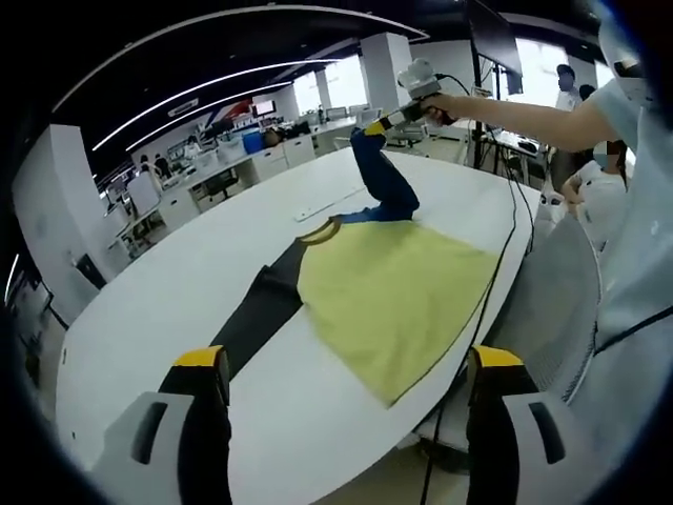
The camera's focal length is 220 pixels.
Prompt: how far away is the spot at pixel x=449, y=371 from the camera in this shot
Response: 25.9 cm

Prompt: Where along the depth axis is the spot at pixel x=444, y=327, counting from the camera?
Response: 31.6 cm

Prompt: Is the spot at pixel x=404, y=401 more remote from the camera than the spot at pixel x=442, y=285? Return a boolean.
Response: false

Prompt: Let me know the depth of the spot at pixel x=407, y=137.
Response: 326.3 cm

Prompt: distance camera the spot at pixel x=345, y=441
Response: 20.9 cm

